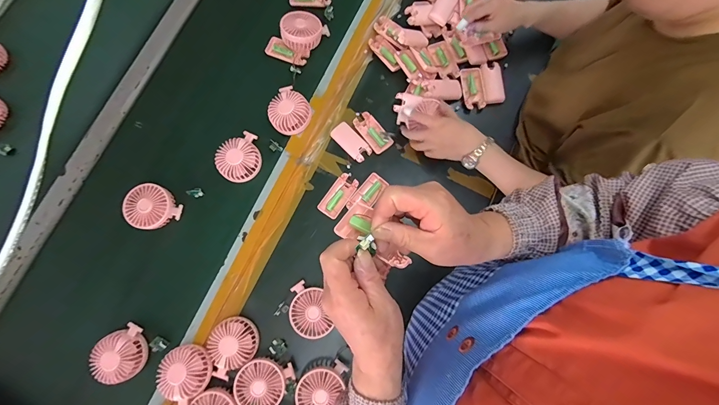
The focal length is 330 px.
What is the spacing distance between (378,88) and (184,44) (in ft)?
1.555

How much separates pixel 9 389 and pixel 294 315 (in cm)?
58.2

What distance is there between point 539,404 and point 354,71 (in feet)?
2.311

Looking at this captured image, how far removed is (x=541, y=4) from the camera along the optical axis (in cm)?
69.3

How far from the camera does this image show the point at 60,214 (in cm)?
68.8

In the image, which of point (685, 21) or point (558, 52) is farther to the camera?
point (558, 52)

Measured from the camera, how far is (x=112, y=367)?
1.970 feet

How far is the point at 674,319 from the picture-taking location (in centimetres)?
17.2

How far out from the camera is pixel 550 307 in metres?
0.236

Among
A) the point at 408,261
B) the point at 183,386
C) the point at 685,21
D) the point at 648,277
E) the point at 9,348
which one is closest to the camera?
the point at 648,277

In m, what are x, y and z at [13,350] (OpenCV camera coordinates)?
(-0.716, 0.306, 0.673)

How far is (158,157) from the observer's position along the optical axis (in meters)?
0.746

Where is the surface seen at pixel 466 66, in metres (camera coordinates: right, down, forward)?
(0.242, -0.309, 0.751)

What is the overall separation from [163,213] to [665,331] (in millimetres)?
734

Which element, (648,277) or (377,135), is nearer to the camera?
(648,277)

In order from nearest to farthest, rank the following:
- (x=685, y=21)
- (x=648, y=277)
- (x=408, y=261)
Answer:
(x=648, y=277), (x=408, y=261), (x=685, y=21)

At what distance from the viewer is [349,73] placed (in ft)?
2.451

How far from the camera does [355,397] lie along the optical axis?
302mm

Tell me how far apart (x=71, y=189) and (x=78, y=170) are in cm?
4.2

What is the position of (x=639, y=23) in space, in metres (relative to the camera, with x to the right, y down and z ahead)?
(0.412, -0.264, 0.492)

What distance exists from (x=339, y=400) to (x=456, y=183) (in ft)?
1.637

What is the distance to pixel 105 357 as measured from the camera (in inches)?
23.79

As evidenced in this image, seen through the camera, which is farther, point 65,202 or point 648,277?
point 65,202
